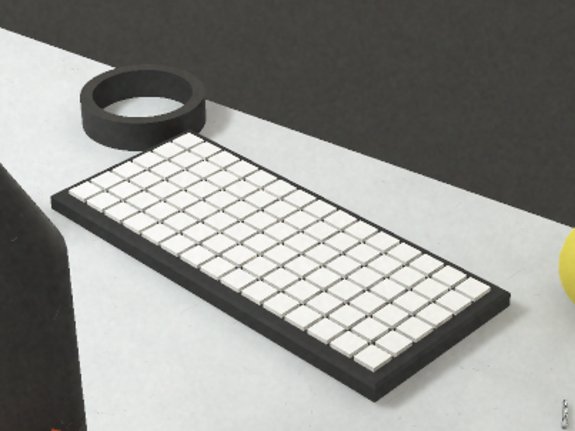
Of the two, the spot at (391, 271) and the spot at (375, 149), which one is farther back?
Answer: The spot at (375, 149) is more distant.
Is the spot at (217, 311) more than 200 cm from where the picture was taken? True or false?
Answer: False.
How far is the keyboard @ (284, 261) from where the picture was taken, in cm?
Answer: Looks like 94.1 cm.
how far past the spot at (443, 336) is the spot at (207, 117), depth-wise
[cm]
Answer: by 25.6 cm
